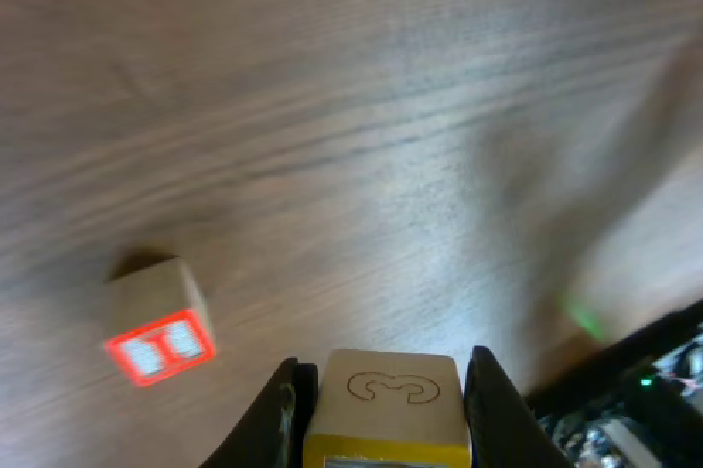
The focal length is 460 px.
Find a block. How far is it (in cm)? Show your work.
Position in the image: (389, 417)
Opposite edges: (314, 412), (463, 412)
Size in the image = 463 − 314 = 149 px
Physical size ≈ 2.7 cm
Distance from the camera = focal length × physical size ÷ size in the image = 460 × 2.7 ÷ 149 = 8.3 cm
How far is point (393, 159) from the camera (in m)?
0.20
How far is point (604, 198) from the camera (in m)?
0.30
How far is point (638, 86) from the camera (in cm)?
25.2
